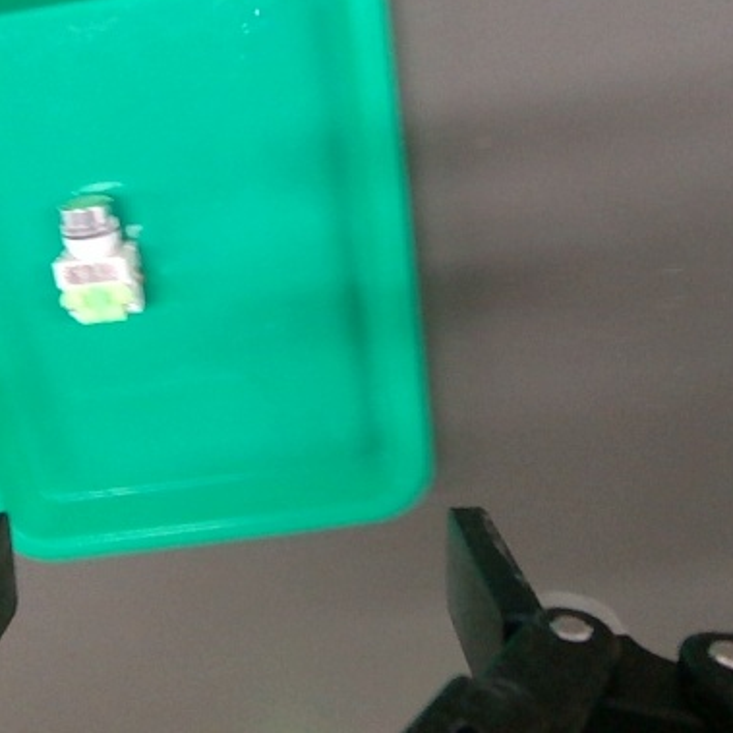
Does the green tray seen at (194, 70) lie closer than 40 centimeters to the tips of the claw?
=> yes
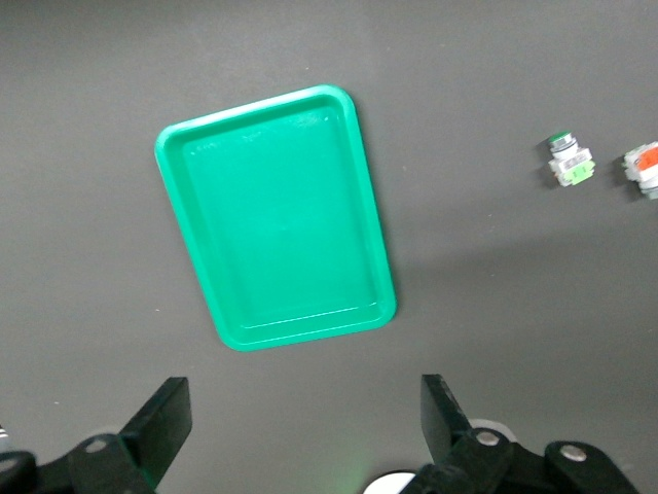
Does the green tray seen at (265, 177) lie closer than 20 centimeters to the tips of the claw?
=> no
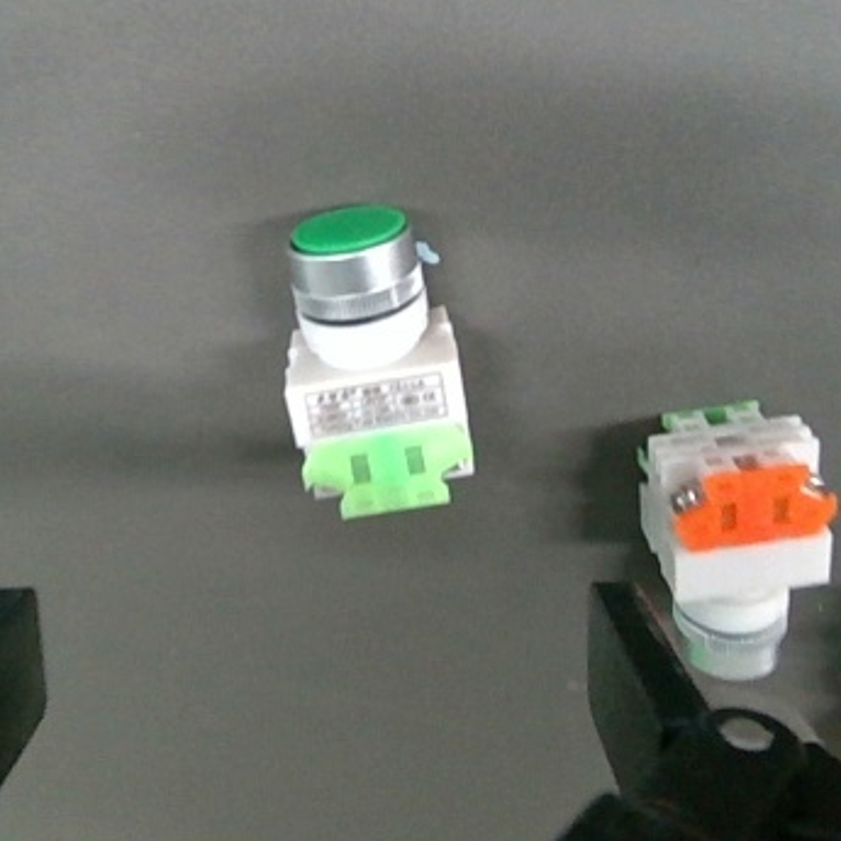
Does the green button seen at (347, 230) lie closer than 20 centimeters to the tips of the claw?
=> yes
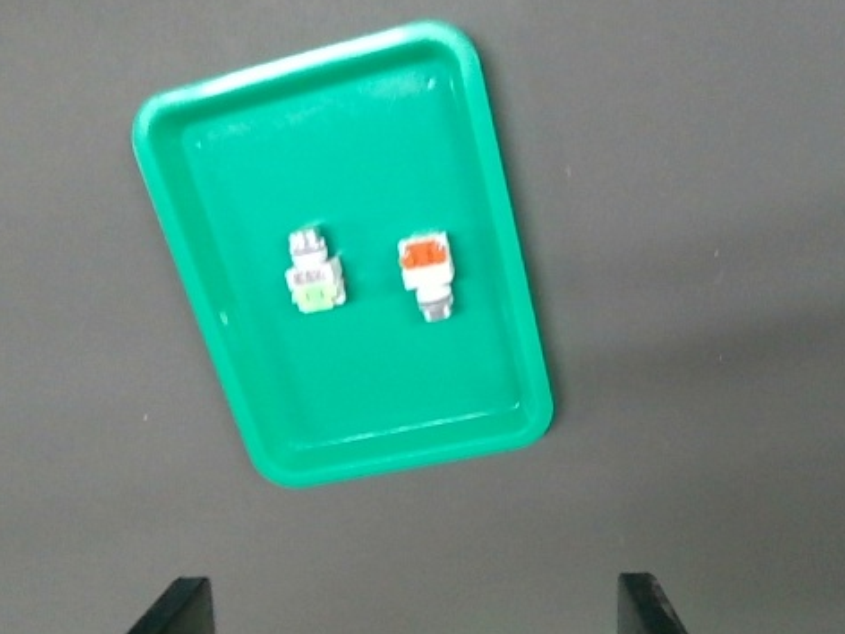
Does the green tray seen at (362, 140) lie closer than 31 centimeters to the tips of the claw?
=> no
